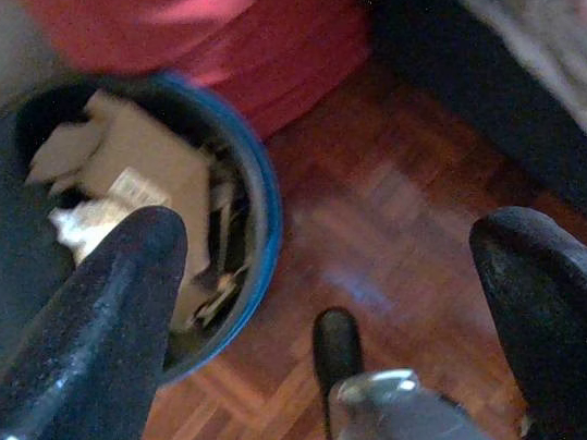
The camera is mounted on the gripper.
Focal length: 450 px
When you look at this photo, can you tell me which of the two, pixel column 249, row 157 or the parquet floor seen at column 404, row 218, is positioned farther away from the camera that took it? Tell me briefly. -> The parquet floor seen at column 404, row 218, by depth.
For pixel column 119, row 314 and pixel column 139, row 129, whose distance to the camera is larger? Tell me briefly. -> Pixel column 139, row 129 is further.
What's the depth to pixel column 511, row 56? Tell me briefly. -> About 18.1in.
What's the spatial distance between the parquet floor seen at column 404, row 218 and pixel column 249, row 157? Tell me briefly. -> 12.5in or so.
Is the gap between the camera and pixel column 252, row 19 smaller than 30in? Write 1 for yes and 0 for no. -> 1
